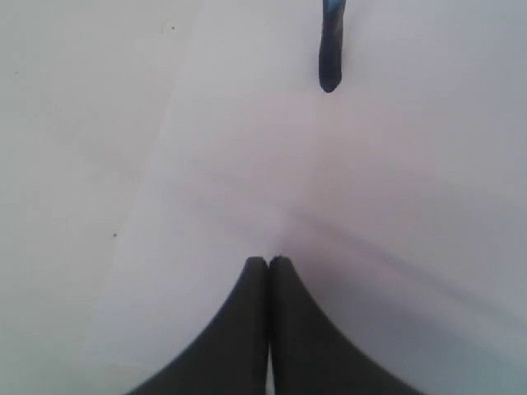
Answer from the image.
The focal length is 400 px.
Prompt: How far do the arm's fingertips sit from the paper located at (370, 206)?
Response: 0.049 m.

